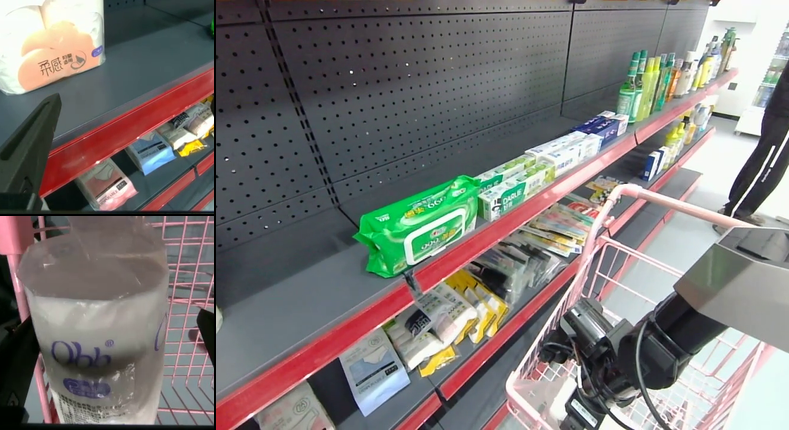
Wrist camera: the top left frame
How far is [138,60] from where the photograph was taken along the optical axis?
0.31 metres

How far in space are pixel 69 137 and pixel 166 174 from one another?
50.8 centimetres

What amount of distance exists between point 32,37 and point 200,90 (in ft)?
0.80

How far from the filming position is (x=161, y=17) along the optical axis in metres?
0.46

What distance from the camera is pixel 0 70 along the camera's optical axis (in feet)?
0.80

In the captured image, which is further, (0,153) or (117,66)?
(117,66)

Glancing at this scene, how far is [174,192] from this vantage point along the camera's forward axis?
1.990 feet

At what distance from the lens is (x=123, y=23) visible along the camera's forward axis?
44.3 centimetres

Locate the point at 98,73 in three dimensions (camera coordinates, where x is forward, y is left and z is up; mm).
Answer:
(292, 12, 50)

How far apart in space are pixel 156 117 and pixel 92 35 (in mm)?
139

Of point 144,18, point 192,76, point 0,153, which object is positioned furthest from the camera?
point 144,18

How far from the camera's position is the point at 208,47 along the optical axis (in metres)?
0.33

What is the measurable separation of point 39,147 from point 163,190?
1.922ft

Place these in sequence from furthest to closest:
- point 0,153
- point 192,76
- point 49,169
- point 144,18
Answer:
point 144,18 > point 192,76 > point 49,169 > point 0,153

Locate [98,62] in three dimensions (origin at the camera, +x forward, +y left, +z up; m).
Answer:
(0.300, 0.012, 0.067)

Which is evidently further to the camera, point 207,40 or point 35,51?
point 207,40

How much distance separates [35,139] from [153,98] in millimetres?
186

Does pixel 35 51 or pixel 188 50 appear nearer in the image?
pixel 35 51

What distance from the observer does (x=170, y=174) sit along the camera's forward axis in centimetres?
61.7

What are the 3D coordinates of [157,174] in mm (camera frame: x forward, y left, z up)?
(619, -166, -221)

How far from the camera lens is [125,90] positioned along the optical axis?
0.836ft

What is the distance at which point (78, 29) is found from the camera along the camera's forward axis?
252mm

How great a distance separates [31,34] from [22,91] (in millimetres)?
78
